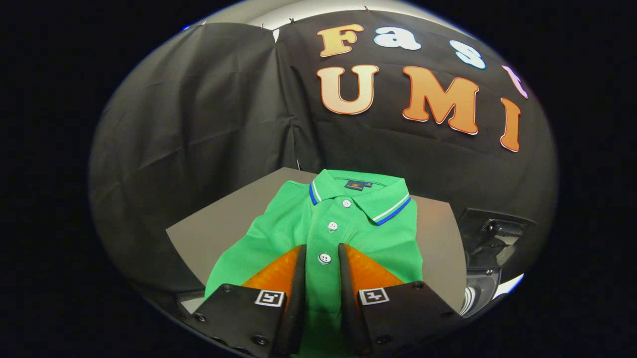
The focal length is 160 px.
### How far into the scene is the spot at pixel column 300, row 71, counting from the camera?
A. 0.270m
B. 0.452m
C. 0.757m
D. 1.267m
C. 0.757m

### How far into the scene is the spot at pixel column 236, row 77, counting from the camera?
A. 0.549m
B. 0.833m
A. 0.549m

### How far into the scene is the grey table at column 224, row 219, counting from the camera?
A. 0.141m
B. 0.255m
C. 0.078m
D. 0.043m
B. 0.255m

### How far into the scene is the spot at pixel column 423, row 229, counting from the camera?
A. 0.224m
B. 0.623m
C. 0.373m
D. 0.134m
A. 0.224m

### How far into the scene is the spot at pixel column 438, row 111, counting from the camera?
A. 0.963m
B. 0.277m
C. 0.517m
C. 0.517m

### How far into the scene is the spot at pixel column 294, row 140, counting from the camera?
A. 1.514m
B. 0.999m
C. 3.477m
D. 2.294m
B. 0.999m

